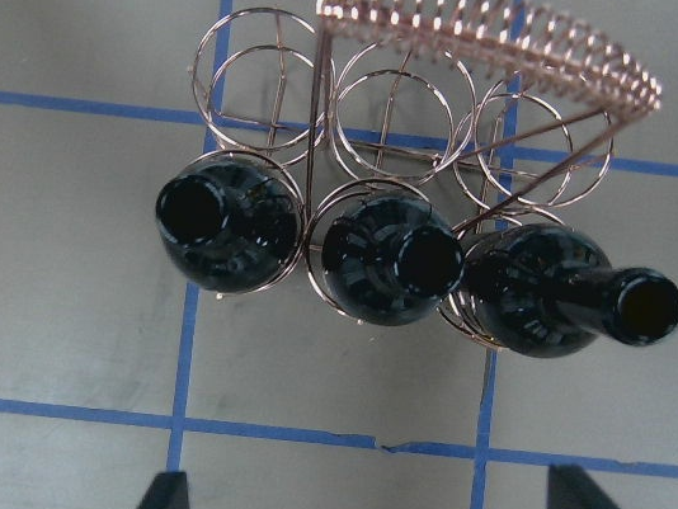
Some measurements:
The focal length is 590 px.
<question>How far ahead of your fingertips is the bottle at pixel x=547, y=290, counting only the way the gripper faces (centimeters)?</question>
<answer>11.8 cm.</answer>
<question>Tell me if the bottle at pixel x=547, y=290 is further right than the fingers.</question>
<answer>Yes.</answer>
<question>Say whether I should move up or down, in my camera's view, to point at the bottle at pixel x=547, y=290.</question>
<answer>Up.</answer>
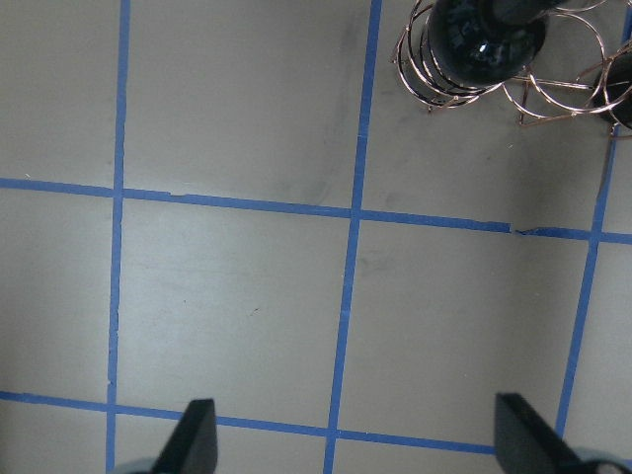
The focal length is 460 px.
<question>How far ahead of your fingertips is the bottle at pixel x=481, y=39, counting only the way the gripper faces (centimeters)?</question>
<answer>12.3 cm.</answer>
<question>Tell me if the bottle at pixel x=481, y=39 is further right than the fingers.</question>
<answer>Yes.</answer>
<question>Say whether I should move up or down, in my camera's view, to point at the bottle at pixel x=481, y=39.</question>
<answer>Up.</answer>
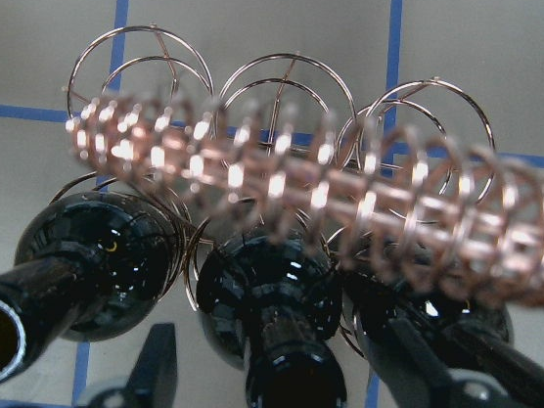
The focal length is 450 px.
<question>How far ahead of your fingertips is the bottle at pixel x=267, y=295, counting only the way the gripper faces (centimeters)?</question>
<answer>2.6 cm.</answer>
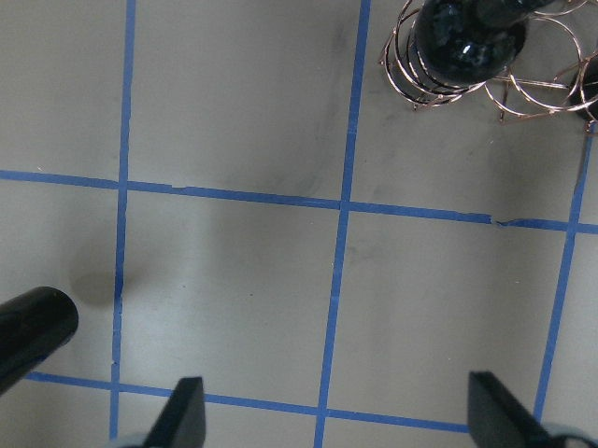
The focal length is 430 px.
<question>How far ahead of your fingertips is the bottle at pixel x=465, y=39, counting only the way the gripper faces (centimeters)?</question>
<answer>12.4 cm.</answer>
